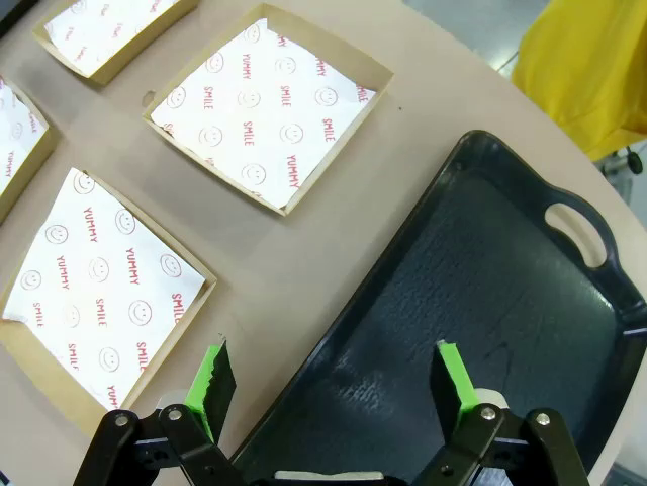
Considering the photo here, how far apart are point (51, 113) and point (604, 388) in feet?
1.897

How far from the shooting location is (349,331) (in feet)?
0.797

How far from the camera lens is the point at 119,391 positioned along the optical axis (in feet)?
0.729

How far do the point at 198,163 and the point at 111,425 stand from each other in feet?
0.696

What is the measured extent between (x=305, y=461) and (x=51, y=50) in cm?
42.2

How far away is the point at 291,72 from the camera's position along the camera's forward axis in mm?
276

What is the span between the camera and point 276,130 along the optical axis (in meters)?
0.266

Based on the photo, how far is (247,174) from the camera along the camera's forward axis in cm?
25.8

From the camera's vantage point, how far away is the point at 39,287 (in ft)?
0.707

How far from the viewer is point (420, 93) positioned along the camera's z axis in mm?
294

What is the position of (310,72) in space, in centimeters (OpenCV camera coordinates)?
(-1.1, -14.8, 27.9)

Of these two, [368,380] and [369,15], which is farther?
[369,15]

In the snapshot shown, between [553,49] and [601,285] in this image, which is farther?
[553,49]

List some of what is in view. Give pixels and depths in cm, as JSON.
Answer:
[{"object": "black plastic tray", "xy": [485, 305], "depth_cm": 26.2}]

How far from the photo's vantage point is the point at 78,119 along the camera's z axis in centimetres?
25.0

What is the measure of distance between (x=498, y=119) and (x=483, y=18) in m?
1.359

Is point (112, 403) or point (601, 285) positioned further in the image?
point (601, 285)

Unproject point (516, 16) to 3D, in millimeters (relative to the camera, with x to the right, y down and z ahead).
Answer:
(866, -1060, 1256)
